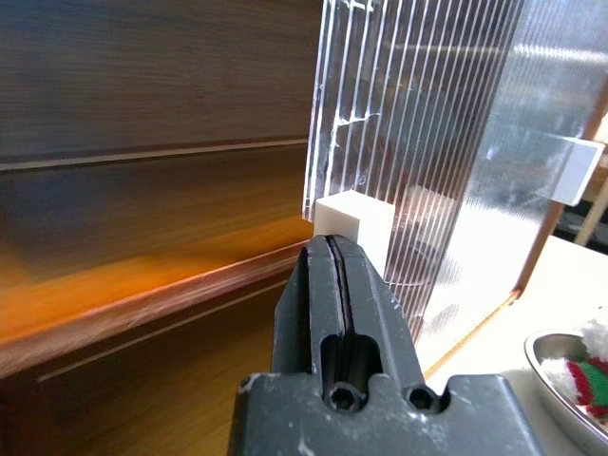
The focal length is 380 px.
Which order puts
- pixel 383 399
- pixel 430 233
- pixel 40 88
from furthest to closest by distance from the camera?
pixel 430 233 > pixel 40 88 > pixel 383 399

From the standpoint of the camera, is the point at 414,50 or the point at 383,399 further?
the point at 414,50

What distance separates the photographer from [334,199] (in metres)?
0.118

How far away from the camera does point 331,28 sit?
0.330 feet

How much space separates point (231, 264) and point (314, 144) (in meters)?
0.078

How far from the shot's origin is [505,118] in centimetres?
19.0

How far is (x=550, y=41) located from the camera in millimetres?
189

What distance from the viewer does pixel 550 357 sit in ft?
1.058

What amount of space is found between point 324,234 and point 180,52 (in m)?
0.082

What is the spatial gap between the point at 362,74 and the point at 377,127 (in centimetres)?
2.0

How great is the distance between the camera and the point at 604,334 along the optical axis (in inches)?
11.57

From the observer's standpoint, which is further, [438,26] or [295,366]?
[438,26]

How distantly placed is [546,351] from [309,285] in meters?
0.337

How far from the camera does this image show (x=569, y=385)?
0.291m

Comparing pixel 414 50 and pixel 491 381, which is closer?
pixel 491 381

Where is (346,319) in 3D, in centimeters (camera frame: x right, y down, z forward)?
(0.8, 1.8, 7.3)

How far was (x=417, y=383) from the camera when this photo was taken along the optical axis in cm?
6.0

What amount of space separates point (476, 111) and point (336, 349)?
0.144m

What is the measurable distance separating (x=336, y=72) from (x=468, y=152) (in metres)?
0.099

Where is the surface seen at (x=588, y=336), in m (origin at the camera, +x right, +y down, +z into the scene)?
(0.232, 0.089, 0.301)

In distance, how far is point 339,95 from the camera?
11.1cm

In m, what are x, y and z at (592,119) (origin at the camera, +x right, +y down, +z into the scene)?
(0.242, -0.091, 0.310)

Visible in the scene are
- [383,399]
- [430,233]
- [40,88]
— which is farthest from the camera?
[430,233]
